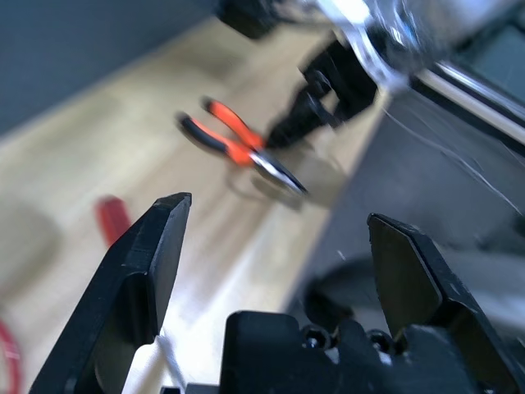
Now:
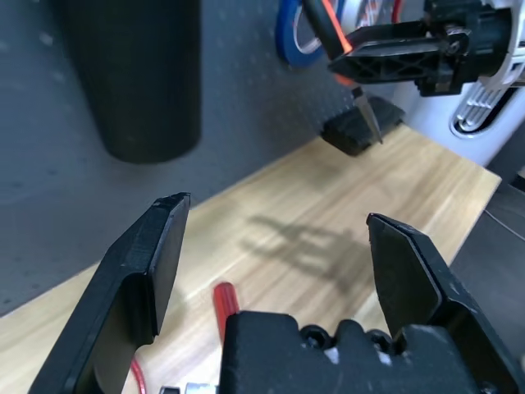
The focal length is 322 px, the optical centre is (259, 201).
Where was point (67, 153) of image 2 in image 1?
out of view
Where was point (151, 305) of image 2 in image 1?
on the gripper
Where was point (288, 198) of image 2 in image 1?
[181, 91]
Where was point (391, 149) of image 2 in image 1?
[297, 32]
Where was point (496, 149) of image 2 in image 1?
hidden
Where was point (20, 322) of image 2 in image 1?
out of view
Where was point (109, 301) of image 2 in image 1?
on the gripper
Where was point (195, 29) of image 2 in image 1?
out of view
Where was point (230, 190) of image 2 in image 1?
[102, 83]
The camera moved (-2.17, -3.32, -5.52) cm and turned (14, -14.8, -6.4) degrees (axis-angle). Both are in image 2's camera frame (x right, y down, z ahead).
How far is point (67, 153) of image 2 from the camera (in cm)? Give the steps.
Same point in image 1: out of view, so can't triangulate
Estimated depth ~ 25.2 cm
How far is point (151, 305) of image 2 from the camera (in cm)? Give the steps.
Same point in image 1: it moves with the camera, so can't triangulate
Estimated depth ~ 8.1 cm
